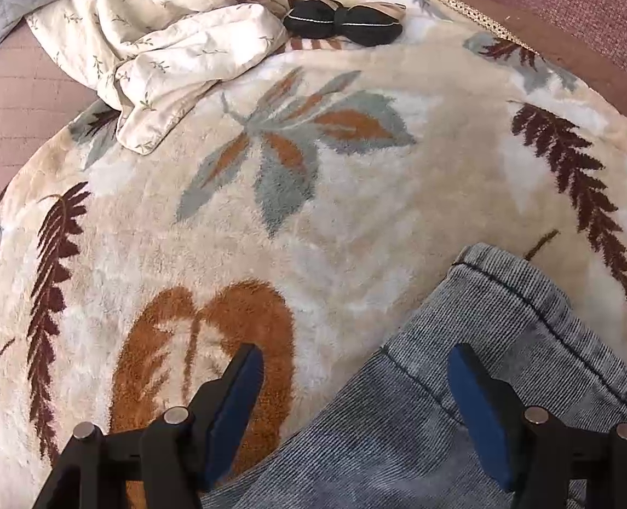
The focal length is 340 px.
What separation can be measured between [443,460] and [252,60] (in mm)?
317

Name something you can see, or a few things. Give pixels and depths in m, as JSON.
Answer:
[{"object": "grey-blue corduroy pants", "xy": [408, 444], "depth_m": 0.115}, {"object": "crumpled cream sheet", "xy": [152, 10], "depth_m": 0.245}]

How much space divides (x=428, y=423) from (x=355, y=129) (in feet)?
0.610

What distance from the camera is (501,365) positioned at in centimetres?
11.4

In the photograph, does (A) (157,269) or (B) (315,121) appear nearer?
(A) (157,269)

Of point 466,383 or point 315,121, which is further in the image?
point 315,121

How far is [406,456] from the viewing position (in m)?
0.114

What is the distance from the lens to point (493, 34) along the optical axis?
0.249 metres

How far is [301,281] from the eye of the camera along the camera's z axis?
0.175 metres

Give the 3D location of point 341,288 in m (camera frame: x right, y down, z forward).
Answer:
(0.014, 0.017, 0.171)

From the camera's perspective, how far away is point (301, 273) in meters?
0.177

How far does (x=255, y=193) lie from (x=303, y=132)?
0.190 ft

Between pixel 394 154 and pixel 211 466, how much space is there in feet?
0.644

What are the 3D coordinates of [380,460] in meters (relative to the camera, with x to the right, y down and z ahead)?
(0.025, 0.082, 0.114)

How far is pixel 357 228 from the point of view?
7.27 inches

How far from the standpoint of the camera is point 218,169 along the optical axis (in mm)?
218

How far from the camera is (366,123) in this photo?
0.722 feet
